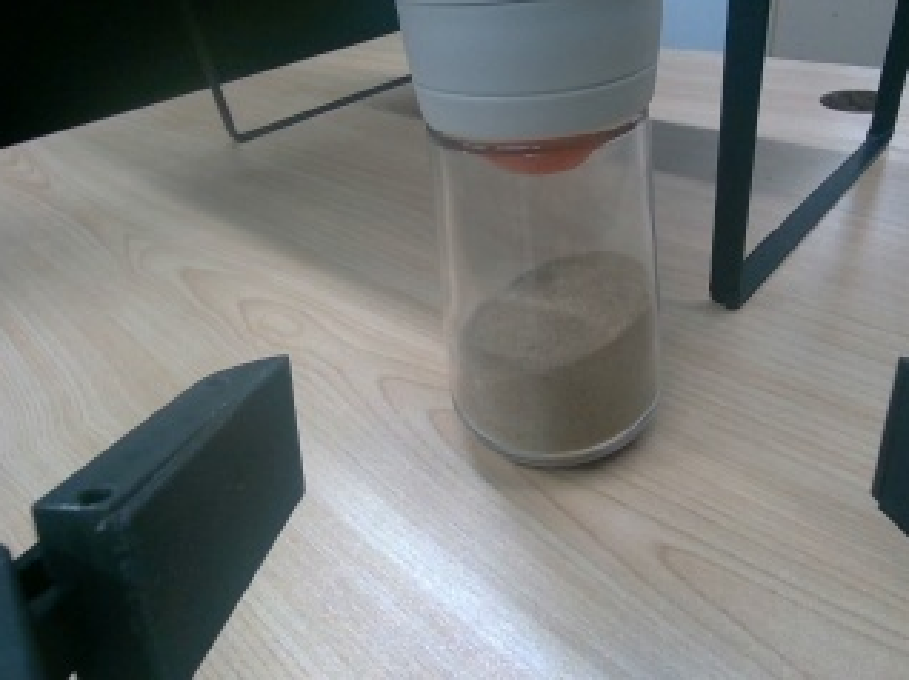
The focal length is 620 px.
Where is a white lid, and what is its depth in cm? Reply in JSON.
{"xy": [533, 64], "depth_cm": 11.3}
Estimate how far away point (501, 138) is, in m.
0.12
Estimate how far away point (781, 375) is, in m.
0.20
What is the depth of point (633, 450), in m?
0.18
